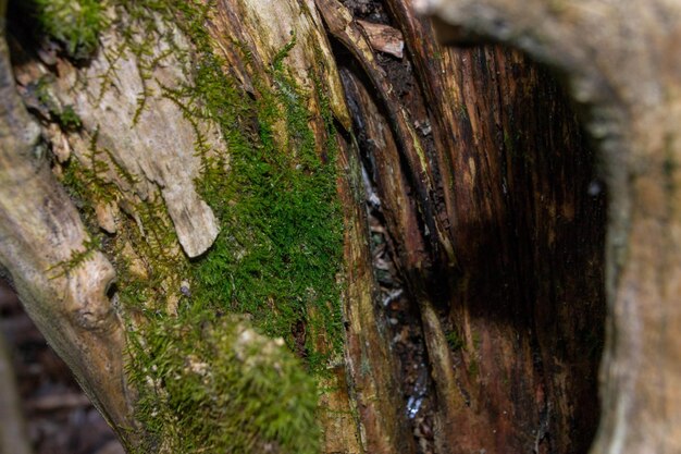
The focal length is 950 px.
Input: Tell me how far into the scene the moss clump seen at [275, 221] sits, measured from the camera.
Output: Around 47.1 cm
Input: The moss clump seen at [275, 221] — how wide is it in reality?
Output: Around 7.6 cm
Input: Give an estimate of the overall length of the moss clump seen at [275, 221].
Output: Around 16.0 cm
